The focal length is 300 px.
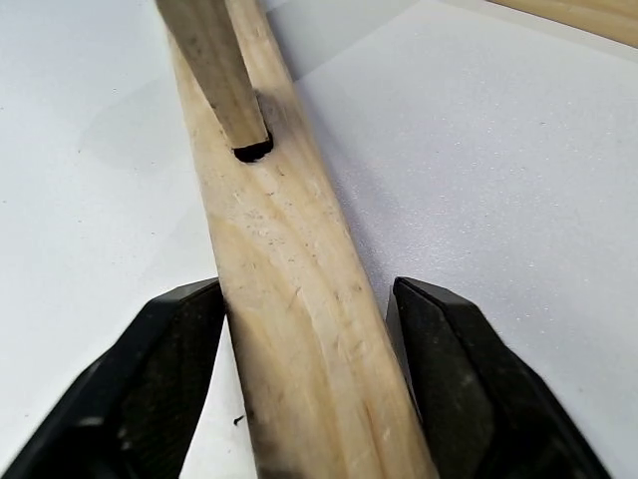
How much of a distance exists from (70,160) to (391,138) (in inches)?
4.96

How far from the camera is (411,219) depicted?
10.3 centimetres

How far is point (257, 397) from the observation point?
75 millimetres

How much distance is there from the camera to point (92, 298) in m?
0.103

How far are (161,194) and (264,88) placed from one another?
0.053m

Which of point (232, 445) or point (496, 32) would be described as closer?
point (232, 445)

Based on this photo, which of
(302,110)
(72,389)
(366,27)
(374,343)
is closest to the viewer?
(72,389)

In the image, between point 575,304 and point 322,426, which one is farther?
point 575,304

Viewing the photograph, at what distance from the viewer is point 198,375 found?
0.077m

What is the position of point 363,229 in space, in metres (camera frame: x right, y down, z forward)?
(0.015, -0.011, 0.104)

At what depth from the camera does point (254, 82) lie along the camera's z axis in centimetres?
10.3

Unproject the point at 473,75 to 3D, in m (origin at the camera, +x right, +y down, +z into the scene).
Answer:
(0.060, -0.073, 0.119)

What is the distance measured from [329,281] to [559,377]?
0.070 meters

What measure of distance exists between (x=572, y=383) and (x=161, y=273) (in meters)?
0.130

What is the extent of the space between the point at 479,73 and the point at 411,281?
0.093 meters

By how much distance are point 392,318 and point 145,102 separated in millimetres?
130

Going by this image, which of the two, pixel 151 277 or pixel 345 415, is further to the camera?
pixel 151 277

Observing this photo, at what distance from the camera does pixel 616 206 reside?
99 millimetres

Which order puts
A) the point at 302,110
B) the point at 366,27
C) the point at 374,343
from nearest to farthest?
the point at 374,343 < the point at 302,110 < the point at 366,27

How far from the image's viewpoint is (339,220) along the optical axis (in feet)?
0.286

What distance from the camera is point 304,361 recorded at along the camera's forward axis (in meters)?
0.075

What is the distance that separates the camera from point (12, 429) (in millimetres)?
90

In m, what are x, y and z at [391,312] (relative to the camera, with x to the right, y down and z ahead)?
(0.022, 0.016, 0.092)
